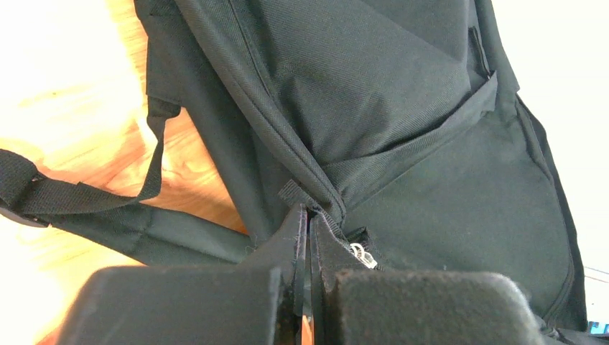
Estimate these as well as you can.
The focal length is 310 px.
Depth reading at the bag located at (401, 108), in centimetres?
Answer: 23.1 cm
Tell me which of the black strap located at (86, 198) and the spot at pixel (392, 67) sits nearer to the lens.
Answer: the black strap located at (86, 198)
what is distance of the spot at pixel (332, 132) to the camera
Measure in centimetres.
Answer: 21.6 cm
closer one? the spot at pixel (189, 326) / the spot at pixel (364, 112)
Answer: the spot at pixel (189, 326)
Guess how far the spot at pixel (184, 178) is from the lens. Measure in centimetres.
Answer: 25.0 cm
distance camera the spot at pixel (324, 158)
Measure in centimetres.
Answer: 21.7 cm
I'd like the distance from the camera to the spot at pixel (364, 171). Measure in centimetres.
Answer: 23.3 cm
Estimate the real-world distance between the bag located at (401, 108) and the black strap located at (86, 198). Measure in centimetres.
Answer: 22.0 cm
